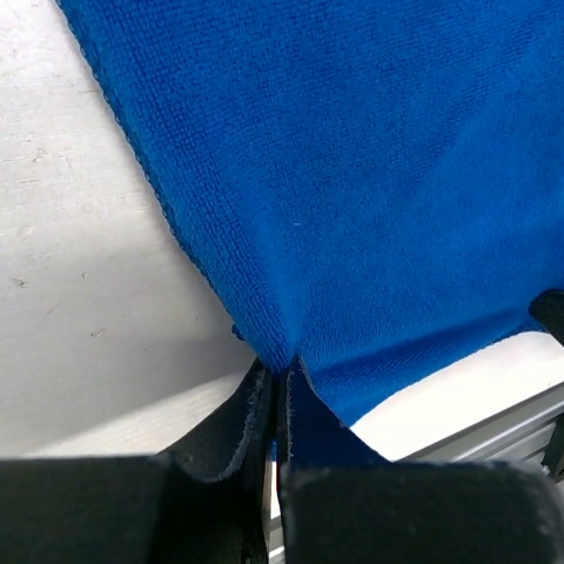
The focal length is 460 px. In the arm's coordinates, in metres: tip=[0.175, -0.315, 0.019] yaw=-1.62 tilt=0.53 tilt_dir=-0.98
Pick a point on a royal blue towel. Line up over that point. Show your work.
Royal blue towel: pixel (355, 161)
Where the gripper would land: (271, 346)
Gap right in the picture ≈ 0.027 m
Gap up in the picture ≈ 0.060 m
Picture right, in the arm's axes = (cos(yaw), sin(yaw)) = (cos(-1.62), sin(-1.62)) = (-0.049, -0.999)
Picture up, in the arm's axes = (-sin(yaw), cos(yaw)) = (0.999, -0.049)
Move = gap right × picture right + gap up × picture up = 0.027 × (-0.049, -0.999) + 0.060 × (0.999, -0.049) = (0.059, -0.030) m
Goal = tip + move = (0.175, -0.315) + (0.059, -0.030) = (0.234, -0.345) m
Length of the move = √(0.059² + (-0.030)²) = 0.066 m
Already lined up (within 0.02 m)? 0.066 ≥ 0.02, so no
